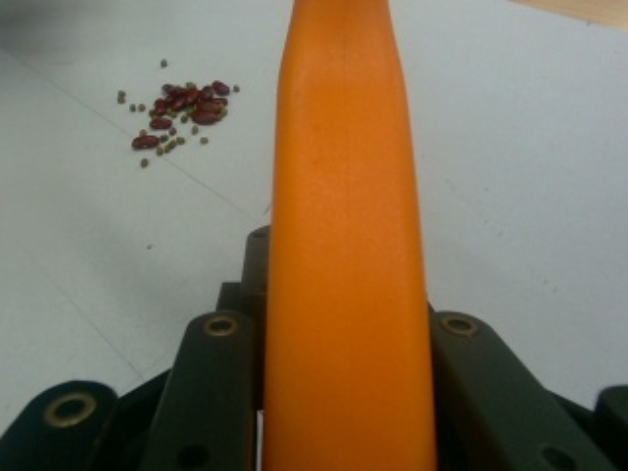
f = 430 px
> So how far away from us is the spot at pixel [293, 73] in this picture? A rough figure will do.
Roughly 86 mm
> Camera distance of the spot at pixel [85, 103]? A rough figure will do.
Roughly 284 mm
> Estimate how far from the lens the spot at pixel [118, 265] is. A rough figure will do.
Roughly 207 mm
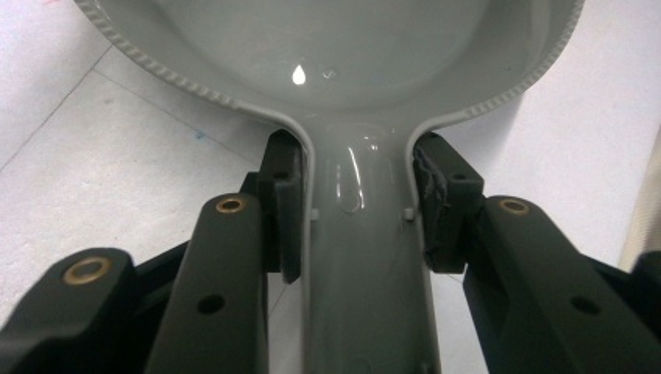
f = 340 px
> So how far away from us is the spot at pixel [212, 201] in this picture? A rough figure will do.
Roughly 76 mm
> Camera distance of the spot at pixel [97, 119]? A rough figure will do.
Roughly 111 mm
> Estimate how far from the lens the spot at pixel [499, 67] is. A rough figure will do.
Roughly 109 mm
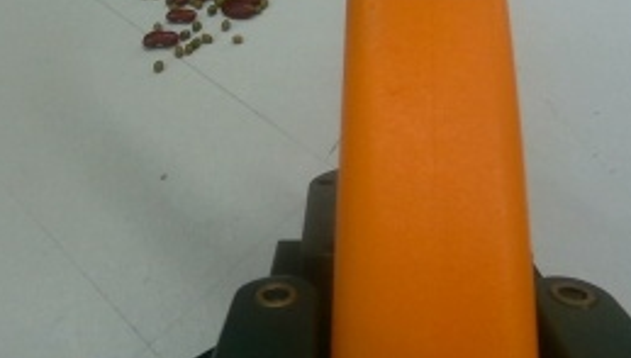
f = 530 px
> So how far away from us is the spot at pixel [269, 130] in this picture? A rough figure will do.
Roughly 225 mm
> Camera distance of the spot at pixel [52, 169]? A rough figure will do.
Roughly 221 mm
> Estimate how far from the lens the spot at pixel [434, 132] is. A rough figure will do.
Roughly 71 mm
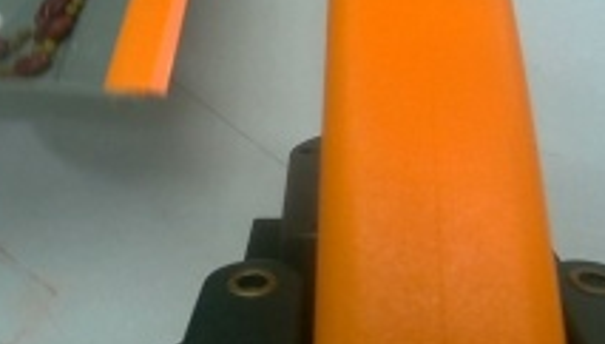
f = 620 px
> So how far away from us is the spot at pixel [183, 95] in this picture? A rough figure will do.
Roughly 258 mm
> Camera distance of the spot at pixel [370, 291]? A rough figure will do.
Roughly 67 mm
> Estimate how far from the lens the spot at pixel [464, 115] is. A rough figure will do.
Roughly 75 mm
